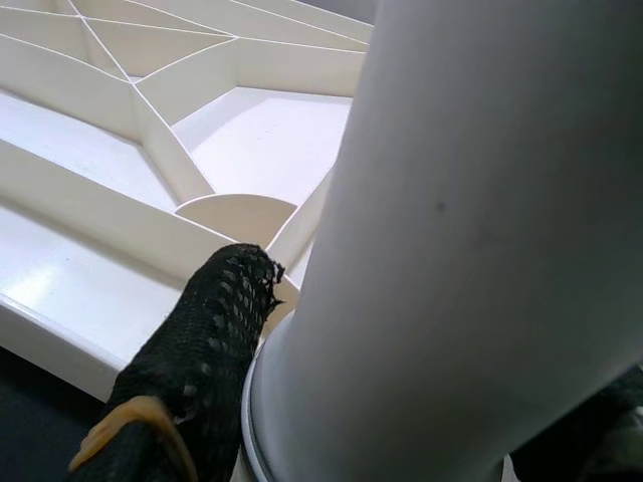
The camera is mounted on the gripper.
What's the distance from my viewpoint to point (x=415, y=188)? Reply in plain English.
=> Point (x=415, y=188) sits 0.051 m from the camera.
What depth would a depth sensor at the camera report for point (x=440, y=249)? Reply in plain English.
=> Measured from the camera, point (x=440, y=249) is 0.051 m away.
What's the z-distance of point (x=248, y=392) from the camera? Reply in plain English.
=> Along the camera's viewing axis, point (x=248, y=392) is 0.067 m out.
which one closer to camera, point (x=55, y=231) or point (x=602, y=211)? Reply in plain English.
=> Out of point (x=55, y=231) and point (x=602, y=211), closest to the camera is point (x=602, y=211).
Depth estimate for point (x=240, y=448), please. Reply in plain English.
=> Along the camera's viewing axis, point (x=240, y=448) is 0.063 m out.
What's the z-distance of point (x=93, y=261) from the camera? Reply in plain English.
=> Seen from the camera, point (x=93, y=261) lies at a depth of 0.155 m.
